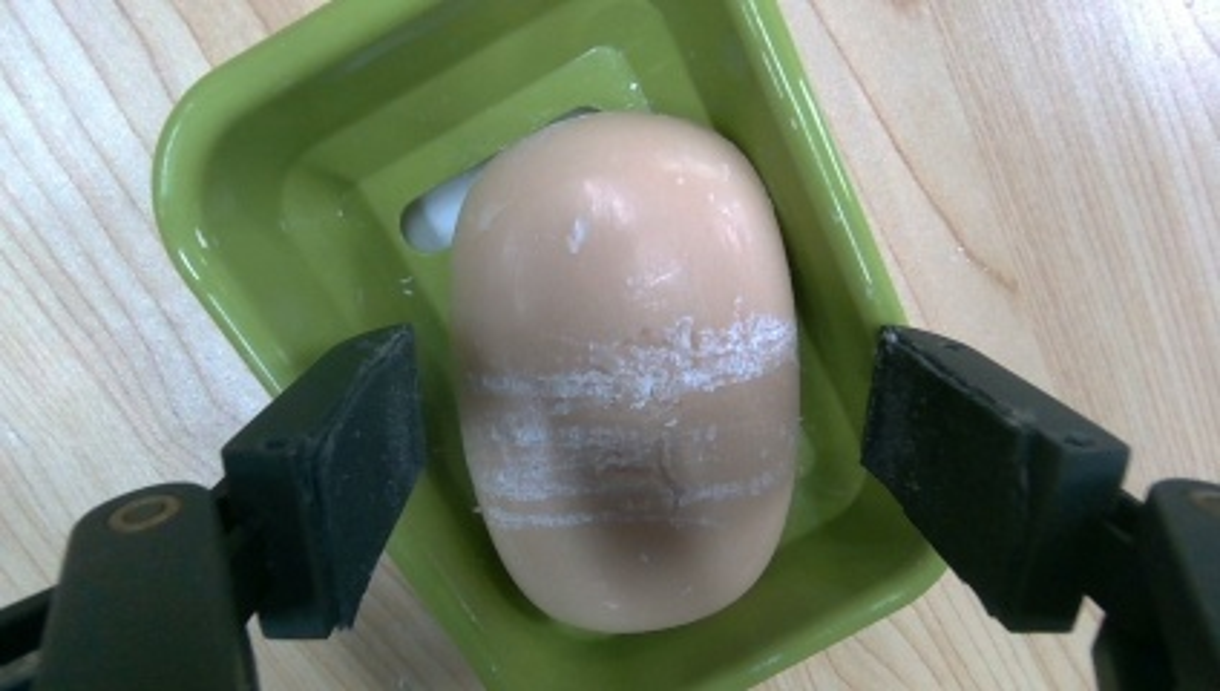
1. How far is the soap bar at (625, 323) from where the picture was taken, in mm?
Close to 81 mm.
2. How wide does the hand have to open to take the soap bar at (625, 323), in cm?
Close to 4.8 cm.
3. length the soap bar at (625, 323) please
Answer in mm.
Looks like 76 mm.
